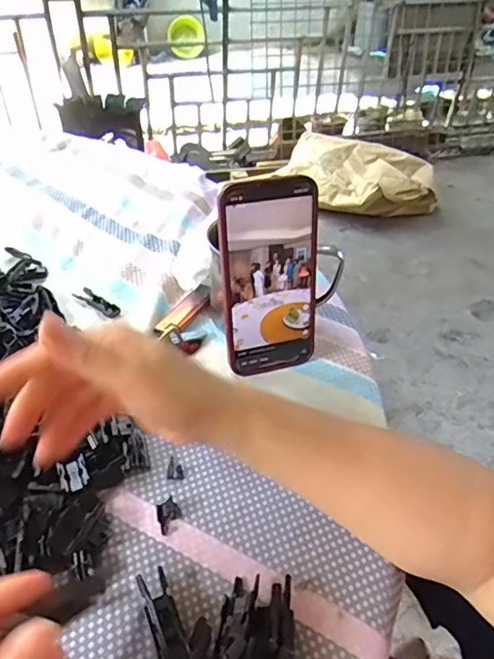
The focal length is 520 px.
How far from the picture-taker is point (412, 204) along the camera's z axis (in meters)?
2.235

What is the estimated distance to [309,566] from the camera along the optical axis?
1.052 ft

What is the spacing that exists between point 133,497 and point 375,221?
2085 mm

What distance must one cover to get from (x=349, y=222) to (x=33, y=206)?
5.930 feet

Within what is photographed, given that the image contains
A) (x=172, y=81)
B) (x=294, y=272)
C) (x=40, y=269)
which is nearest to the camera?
(x=294, y=272)

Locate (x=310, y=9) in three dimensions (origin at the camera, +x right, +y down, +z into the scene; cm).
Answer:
(30.4, -151.8, 247.3)

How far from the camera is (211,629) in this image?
29.2cm

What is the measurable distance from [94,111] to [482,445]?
6.713 ft

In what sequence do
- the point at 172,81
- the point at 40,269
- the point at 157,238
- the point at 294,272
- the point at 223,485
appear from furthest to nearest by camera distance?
the point at 172,81
the point at 157,238
the point at 40,269
the point at 294,272
the point at 223,485

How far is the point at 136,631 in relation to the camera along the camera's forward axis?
28.7 centimetres

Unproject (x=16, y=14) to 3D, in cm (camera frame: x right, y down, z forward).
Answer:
(-99.3, -135.7, 224.6)

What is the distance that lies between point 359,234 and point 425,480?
79.33 inches

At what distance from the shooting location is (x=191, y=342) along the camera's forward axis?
0.466 meters

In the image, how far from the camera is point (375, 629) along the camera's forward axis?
0.297 metres

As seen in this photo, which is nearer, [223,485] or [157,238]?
[223,485]

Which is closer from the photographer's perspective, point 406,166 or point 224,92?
point 406,166

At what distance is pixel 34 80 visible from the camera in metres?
2.274

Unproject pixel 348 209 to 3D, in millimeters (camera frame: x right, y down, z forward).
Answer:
(450, -530, 2307)

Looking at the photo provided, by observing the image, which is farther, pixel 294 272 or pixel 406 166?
pixel 406 166

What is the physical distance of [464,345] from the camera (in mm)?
1748

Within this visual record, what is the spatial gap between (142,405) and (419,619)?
0.357 meters

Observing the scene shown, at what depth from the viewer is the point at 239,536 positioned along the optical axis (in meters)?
0.333

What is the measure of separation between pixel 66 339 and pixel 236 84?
8.899ft
